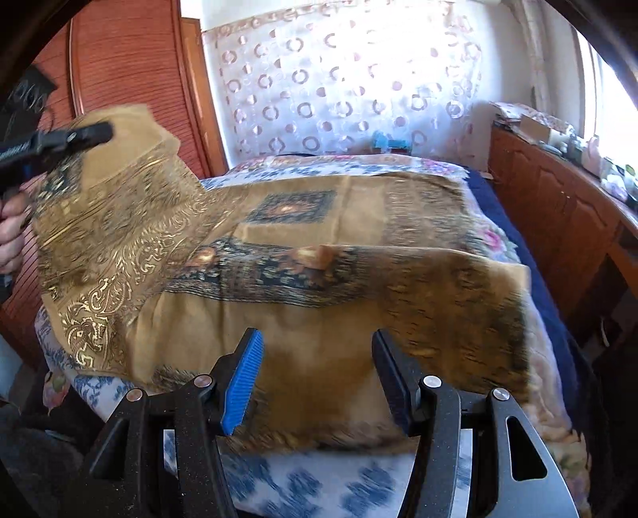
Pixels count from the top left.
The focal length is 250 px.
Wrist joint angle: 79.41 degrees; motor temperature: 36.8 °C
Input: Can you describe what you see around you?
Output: I'm in a bedroom, looking at a gold-brown patterned cloth spread over a bed with floral bedding. My black gripper jaws are in the foreground, and another gripper on the left is holding up part of the cloth near a person's hand. Behind the bed is a window covered by a pale curtain with ring shapes, with wooden furniture on both sides.
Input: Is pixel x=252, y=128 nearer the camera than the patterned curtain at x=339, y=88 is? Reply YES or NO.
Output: NO
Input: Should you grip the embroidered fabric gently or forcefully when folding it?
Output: Gently
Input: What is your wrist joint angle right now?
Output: 79.41 degrees
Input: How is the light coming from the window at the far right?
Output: Very bright, overexposed
